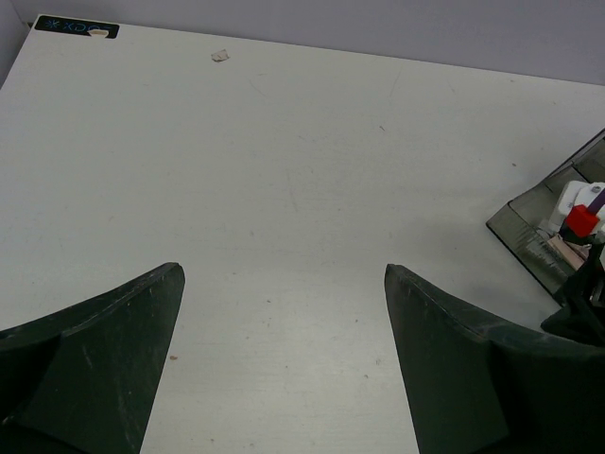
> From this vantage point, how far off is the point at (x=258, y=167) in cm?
about 46.9 centimetres
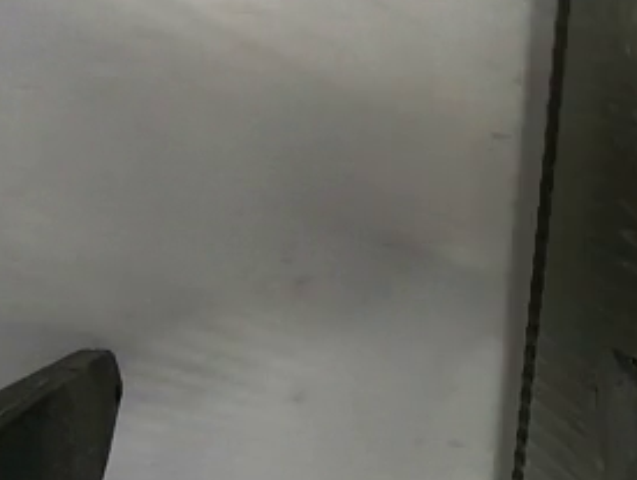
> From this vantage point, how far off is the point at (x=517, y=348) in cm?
about 18.9 centimetres
